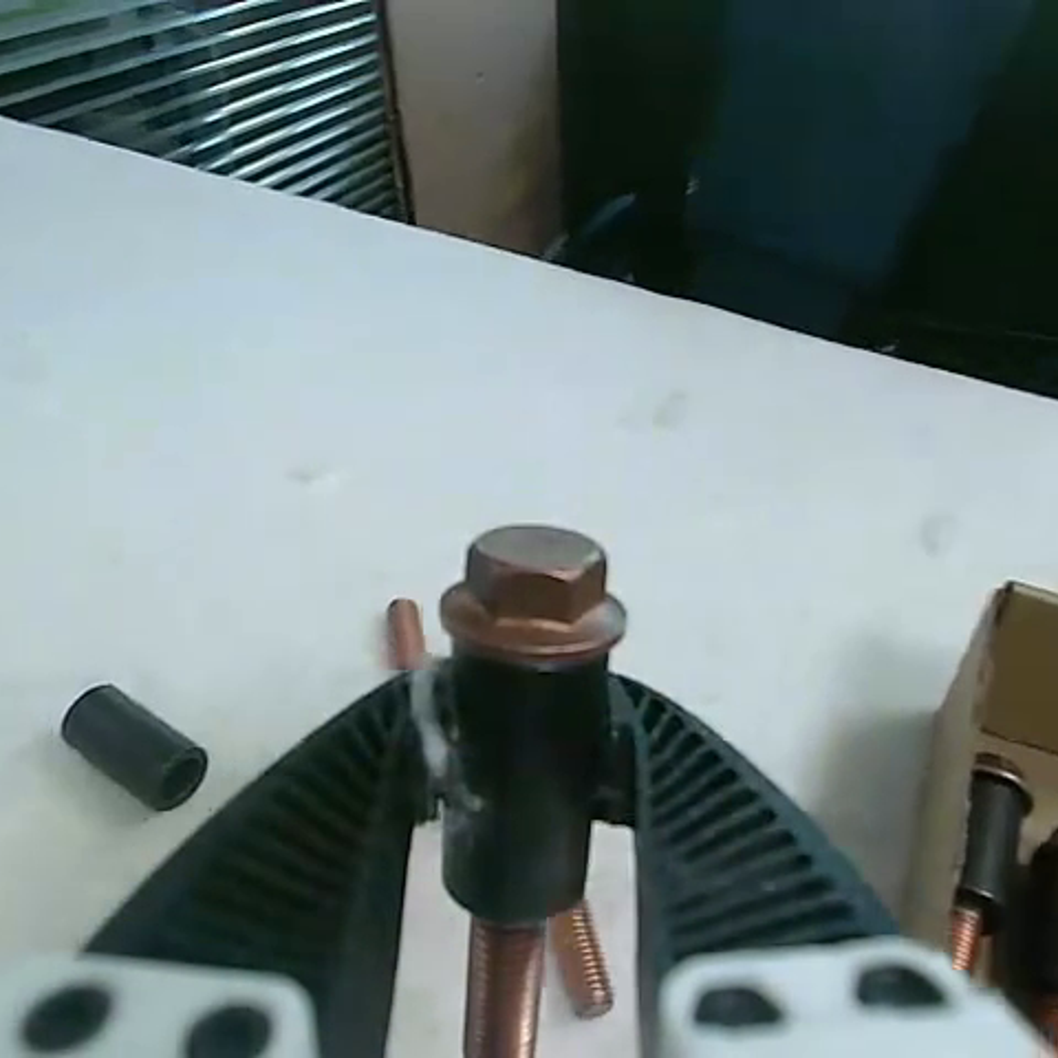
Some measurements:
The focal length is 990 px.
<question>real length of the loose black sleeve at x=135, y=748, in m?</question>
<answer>I'd put the loose black sleeve at x=135, y=748 at 0.038 metres.</answer>
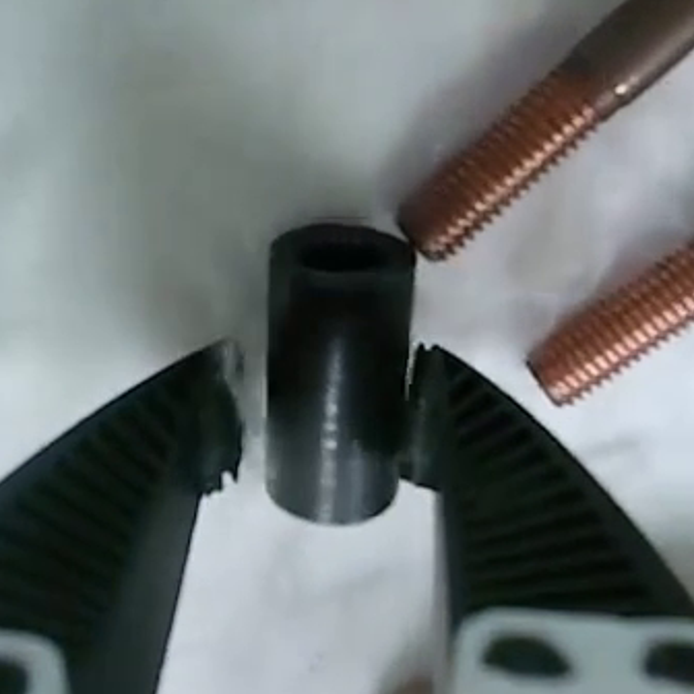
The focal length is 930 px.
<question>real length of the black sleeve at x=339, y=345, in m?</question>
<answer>I'd put the black sleeve at x=339, y=345 at 0.038 metres.</answer>
